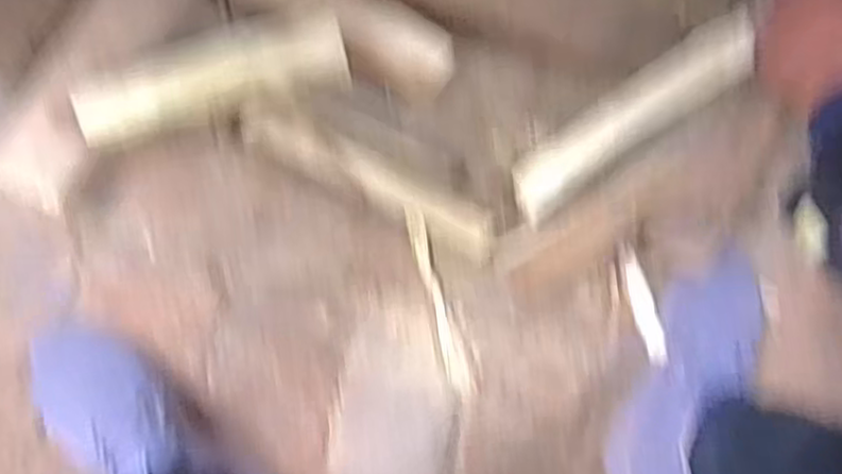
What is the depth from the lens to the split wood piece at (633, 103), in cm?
64.4
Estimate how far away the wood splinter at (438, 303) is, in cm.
68.3
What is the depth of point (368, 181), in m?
0.64
